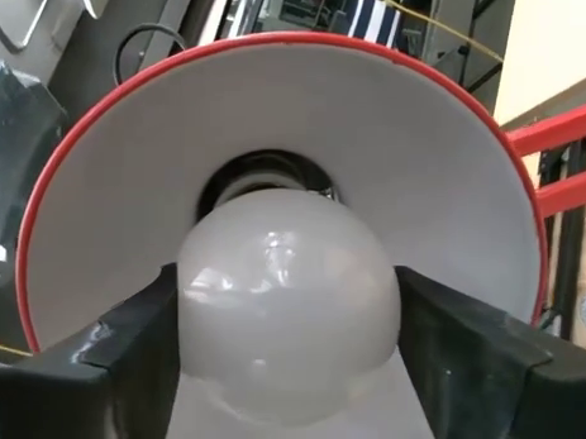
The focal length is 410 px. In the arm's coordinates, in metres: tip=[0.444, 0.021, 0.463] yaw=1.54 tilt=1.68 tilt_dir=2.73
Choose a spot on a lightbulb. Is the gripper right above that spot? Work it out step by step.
Lightbulb: at (286, 289)
Going straight down, the gripper lands at: (292, 283)
Error right in the image: about 0.001 m
Error up in the image: about -0.024 m
Image right, in the arm's axes = (cos(yaw), sin(yaw)) = (cos(1.54), sin(1.54)) = (0.031, 1.000)
Image up, in the arm's axes = (-sin(yaw), cos(yaw)) = (-1.000, 0.031)
Move = error right * image right + error up * image up = 0.001 * (0.031, 1.000) + (-0.024) * (-1.000, 0.031) = (0.024, 0.000) m
Target = tip + move = (0.444, 0.021) + (0.024, 0.000) = (0.468, 0.021) m
Distance to move = sqrt(0.024^2 + 0.000^2) = 0.024 m
Lined up (within 0.02 m)? 0.024 >= 0.02, so no
